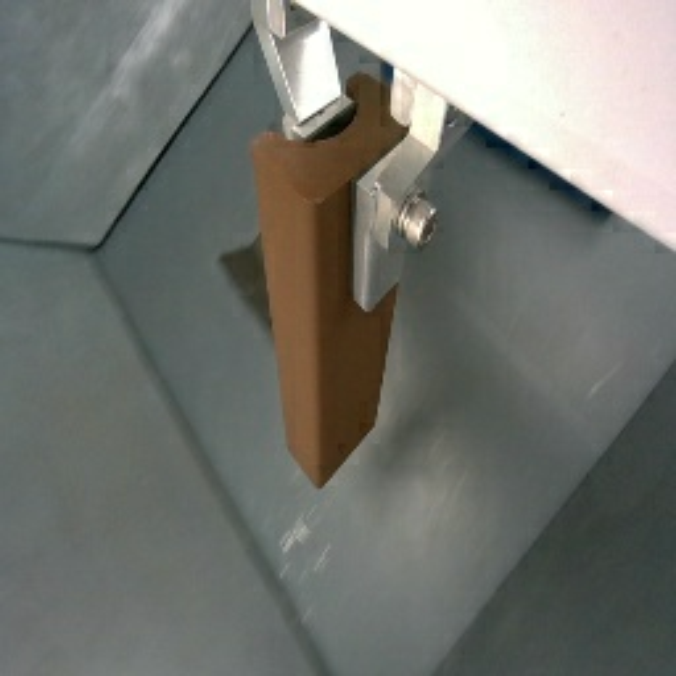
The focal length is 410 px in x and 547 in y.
Along the camera's viewing axis, the spot at [114, 154] is 48.8 centimeters out.
In camera coordinates, the spot at [521, 202] has a depth of 35.3 centimeters.
Taking depth into account, the spot at [521, 202] and the spot at [194, 323] are 33.4 centimeters apart.
